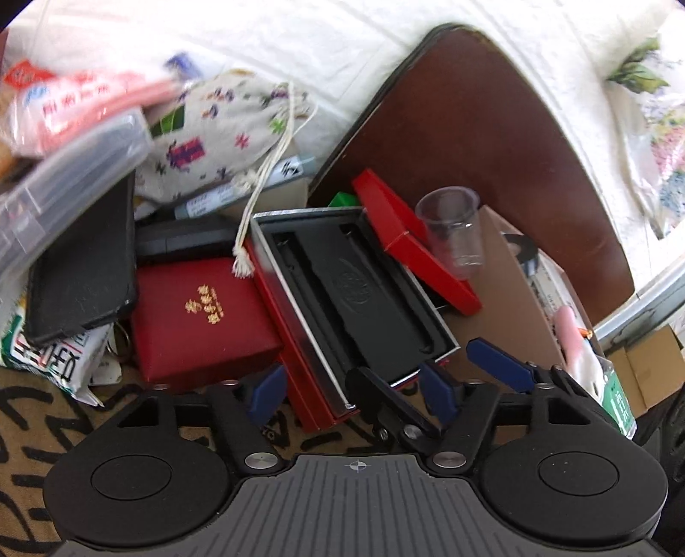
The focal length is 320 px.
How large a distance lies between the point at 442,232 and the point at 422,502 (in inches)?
10.40

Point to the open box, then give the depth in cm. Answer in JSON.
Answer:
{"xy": [342, 295], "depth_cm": 19.3}

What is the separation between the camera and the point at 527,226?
0.371 metres

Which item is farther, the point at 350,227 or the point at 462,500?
the point at 350,227

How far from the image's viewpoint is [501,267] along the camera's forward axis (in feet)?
0.919

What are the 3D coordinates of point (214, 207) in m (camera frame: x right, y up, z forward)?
(-0.090, 0.054, 0.186)

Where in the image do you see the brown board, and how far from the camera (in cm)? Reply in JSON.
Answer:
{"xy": [479, 142], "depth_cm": 26.7}

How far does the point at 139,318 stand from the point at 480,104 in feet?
0.991

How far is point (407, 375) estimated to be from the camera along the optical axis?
17.5 cm

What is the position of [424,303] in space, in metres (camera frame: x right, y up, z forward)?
(0.047, -0.009, 0.215)

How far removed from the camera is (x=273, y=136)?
0.569ft

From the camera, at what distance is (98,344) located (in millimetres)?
113

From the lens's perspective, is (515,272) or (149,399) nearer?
(149,399)

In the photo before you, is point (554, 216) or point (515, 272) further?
point (554, 216)

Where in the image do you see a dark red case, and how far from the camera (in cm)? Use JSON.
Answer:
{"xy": [201, 317], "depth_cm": 15.7}

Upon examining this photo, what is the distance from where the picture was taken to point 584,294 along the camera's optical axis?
561 mm

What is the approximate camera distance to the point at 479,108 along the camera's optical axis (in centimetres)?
23.8

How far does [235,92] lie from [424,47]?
0.496ft

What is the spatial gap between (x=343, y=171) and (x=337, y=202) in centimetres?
3.3

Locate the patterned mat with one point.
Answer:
[38, 411]

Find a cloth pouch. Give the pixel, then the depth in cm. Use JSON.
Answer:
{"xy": [223, 133], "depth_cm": 15.5}

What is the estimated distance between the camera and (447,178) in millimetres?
299
